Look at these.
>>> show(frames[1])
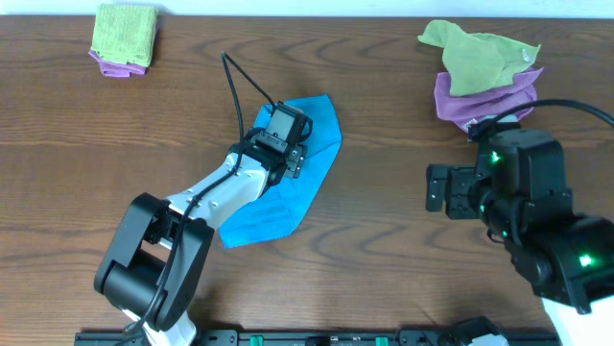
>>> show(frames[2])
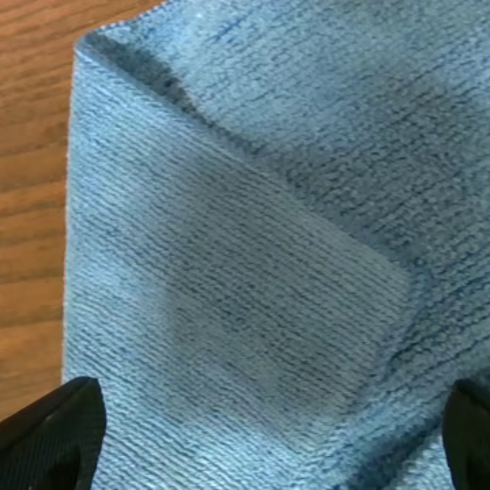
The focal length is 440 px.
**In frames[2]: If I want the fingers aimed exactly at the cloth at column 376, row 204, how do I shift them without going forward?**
Right by 3.3 cm and up by 2.5 cm

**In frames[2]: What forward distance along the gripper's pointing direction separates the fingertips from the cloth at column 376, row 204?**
Approx. 5.5 cm

